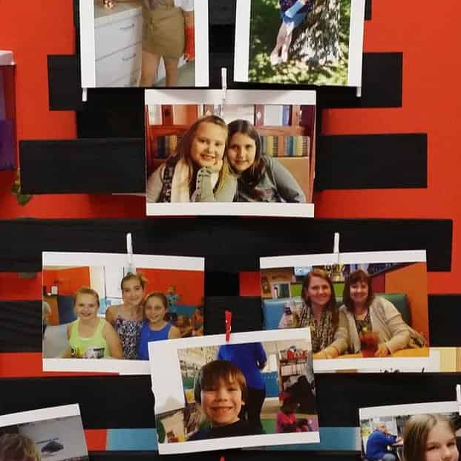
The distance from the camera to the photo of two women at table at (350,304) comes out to 1.3 m.
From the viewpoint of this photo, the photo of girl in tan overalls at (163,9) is 1.3 m away.
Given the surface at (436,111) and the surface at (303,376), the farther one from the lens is the surface at (436,111).
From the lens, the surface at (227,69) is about 1.4 m away.
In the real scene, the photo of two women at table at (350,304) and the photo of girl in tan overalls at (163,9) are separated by 0.3 m, point to point.
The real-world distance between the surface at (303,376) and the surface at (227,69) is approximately 0.3 m.
